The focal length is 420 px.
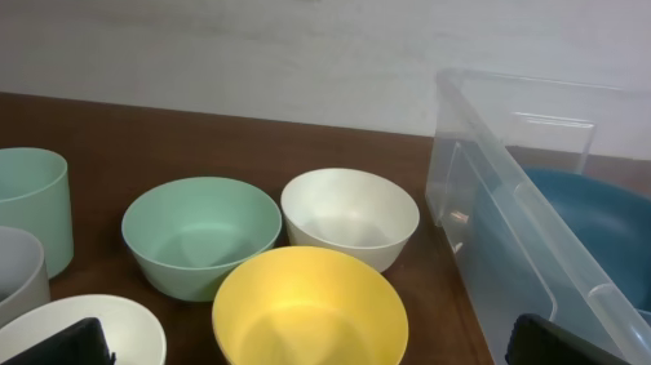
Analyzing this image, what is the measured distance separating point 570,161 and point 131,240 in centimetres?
45.2

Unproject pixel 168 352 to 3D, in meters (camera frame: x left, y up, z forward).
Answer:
(0.104, -0.113, 0.271)

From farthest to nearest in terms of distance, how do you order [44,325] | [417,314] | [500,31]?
[500,31] > [417,314] > [44,325]

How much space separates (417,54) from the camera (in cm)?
57.2

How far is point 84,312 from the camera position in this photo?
0.197 m

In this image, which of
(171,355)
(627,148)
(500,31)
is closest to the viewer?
(171,355)

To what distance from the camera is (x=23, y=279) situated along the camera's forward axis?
0.236 meters

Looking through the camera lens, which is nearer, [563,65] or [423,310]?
[423,310]

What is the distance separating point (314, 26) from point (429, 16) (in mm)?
149

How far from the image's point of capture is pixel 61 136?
1.674 ft

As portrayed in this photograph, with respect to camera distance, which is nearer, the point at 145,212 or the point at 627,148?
the point at 145,212

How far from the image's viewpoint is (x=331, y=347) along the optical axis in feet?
0.920

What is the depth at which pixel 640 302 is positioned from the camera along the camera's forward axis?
35.1 centimetres

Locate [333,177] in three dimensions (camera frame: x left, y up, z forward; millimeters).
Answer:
(-8, 5, 404)

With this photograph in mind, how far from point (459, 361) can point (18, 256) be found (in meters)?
0.287

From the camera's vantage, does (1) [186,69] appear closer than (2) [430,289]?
No

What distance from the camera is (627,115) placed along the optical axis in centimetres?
44.5

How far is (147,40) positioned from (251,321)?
0.446 meters

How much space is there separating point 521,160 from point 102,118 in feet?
1.754

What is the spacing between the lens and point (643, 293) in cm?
35.7

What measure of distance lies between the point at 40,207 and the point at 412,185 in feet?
1.210

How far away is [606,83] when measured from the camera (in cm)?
58.9

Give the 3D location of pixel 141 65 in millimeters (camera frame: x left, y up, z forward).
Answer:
(258, 165, 582)
